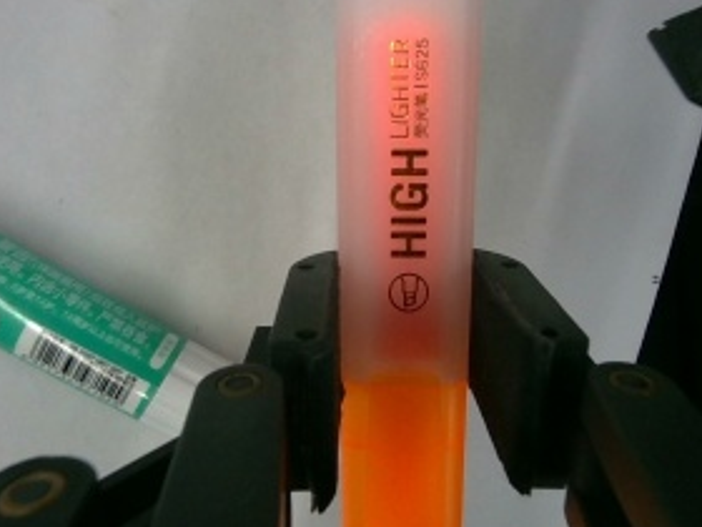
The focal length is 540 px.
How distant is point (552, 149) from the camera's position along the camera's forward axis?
0.559 ft

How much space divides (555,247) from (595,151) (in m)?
0.03

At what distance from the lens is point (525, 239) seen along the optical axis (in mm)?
172

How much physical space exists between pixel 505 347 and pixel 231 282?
0.10 meters

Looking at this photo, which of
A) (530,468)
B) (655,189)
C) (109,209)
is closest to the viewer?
(530,468)

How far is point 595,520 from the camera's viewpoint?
6.5 cm

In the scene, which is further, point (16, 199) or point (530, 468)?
point (16, 199)

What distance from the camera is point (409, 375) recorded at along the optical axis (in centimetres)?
8.2

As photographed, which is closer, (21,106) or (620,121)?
(21,106)

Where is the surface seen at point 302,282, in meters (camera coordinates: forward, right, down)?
(0.084, -0.007, 0.003)

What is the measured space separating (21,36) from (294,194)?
0.09 m

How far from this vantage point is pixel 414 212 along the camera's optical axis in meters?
0.08

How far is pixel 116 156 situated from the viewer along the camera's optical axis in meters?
0.15

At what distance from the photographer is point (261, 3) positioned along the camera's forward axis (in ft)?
0.51

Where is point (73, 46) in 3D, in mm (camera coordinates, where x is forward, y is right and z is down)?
(148, -76, -60)

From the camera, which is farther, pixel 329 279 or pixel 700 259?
pixel 700 259

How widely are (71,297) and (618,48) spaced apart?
176 mm

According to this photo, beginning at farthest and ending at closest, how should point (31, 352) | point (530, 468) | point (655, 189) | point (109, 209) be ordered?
point (655, 189) > point (109, 209) > point (31, 352) > point (530, 468)

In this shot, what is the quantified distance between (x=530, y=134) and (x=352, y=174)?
0.361ft

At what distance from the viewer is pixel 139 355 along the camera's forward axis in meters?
0.14

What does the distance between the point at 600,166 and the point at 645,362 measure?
0.07 metres

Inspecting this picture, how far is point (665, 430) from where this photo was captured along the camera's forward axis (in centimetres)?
5.8

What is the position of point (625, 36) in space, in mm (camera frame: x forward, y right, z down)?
(170, 87, -72)
